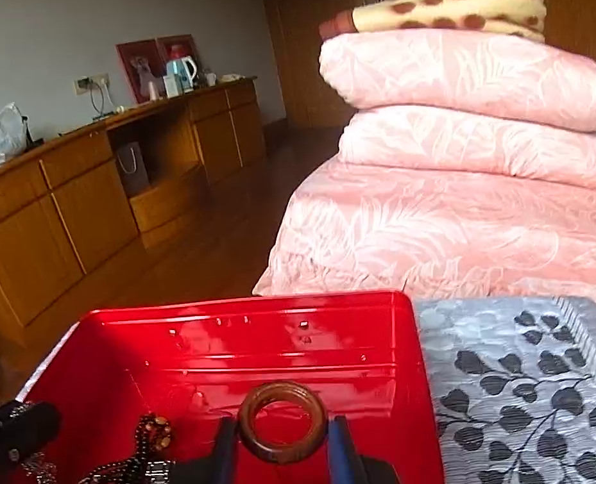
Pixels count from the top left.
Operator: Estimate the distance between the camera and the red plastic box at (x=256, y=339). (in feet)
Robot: 0.9 feet
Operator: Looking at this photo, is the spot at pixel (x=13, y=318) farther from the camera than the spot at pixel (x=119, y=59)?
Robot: No
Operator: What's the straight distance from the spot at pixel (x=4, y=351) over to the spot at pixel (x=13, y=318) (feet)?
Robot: 0.7 feet
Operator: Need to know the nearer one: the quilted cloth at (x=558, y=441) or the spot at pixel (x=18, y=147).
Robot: The quilted cloth at (x=558, y=441)
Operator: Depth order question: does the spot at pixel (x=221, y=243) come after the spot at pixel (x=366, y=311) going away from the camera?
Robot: Yes
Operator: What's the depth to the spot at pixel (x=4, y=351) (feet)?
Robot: 4.2 feet
